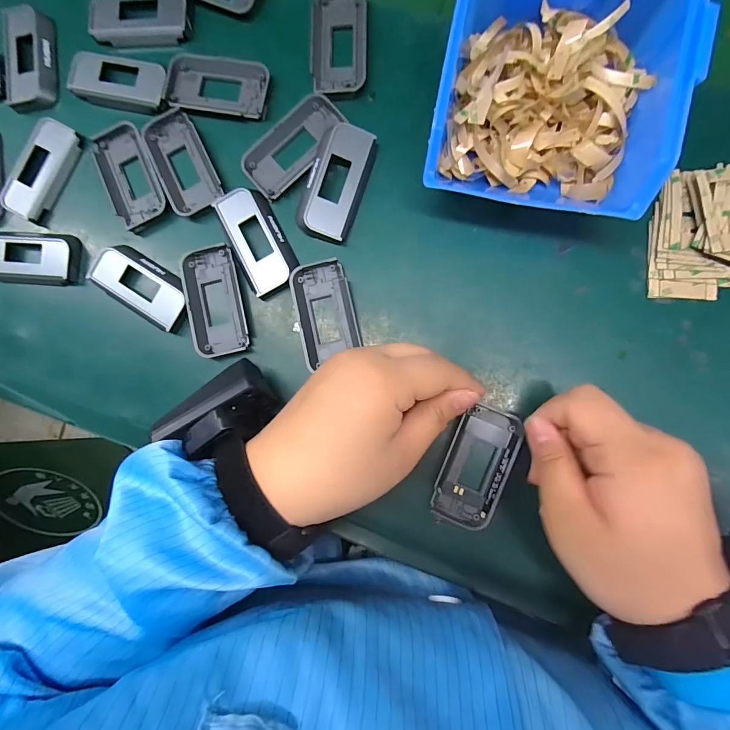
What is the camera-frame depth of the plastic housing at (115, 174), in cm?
27.3
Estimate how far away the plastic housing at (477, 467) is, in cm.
24.3
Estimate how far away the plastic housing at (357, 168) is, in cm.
25.7
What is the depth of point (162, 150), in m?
0.269
